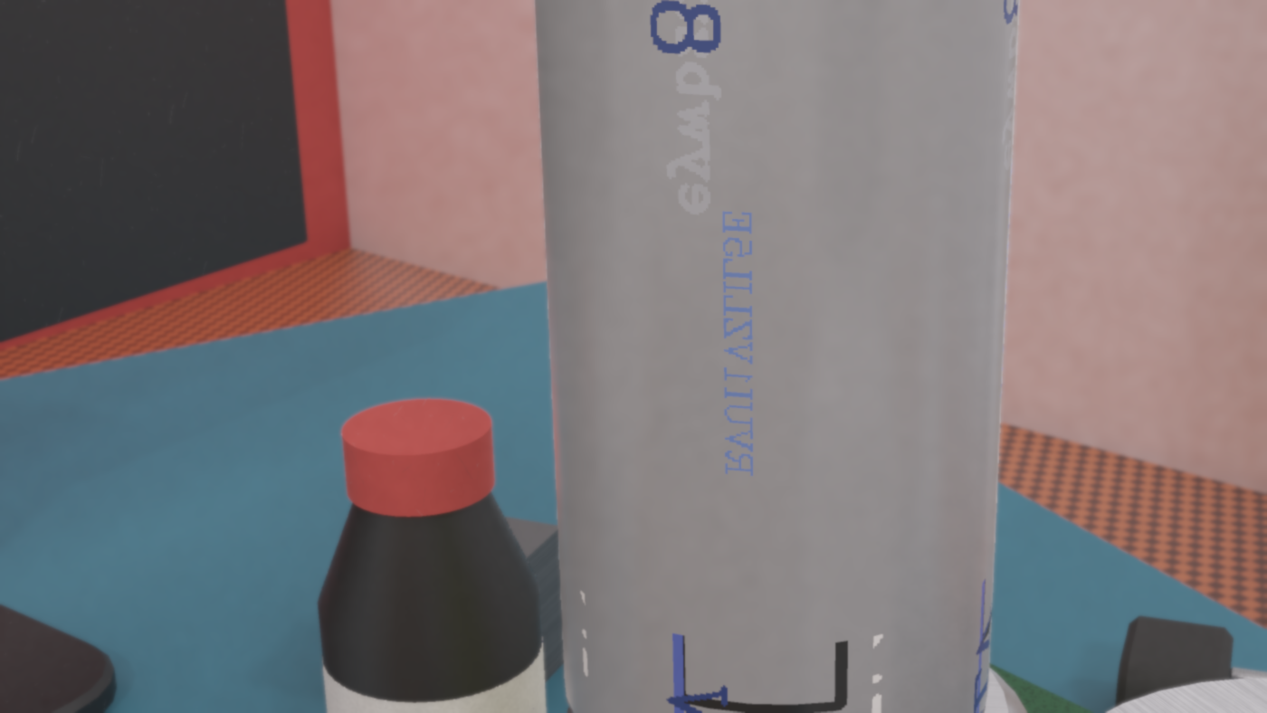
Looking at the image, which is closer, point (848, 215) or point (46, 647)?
point (848, 215)

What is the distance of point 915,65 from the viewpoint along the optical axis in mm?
224

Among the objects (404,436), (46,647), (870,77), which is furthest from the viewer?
(46,647)

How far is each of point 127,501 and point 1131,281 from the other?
2476 mm

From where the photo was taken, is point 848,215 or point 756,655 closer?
point 848,215

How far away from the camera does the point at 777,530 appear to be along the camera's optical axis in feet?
0.794

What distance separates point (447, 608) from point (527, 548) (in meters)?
0.138

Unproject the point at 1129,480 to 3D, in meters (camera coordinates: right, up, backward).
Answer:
(0.792, -0.199, -2.908)

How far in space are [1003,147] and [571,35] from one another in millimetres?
59

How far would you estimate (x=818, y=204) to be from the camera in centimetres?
22.7

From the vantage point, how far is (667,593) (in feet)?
0.821

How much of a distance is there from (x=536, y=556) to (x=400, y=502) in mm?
145

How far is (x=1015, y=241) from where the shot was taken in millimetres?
3033

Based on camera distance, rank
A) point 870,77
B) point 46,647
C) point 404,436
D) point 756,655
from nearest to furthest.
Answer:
point 870,77
point 756,655
point 404,436
point 46,647

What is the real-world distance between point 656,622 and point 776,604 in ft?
0.059

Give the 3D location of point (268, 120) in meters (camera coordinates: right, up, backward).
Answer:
(-0.122, 0.079, -0.611)

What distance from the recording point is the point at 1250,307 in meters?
2.782

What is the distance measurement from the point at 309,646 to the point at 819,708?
311mm

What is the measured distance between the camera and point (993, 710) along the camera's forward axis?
0.284 m

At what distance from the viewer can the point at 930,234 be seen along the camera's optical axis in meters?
0.234

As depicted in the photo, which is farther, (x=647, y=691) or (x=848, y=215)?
(x=647, y=691)

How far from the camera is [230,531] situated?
2.006ft

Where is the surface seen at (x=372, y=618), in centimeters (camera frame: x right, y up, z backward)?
(-5.2, -5.2, -36.0)
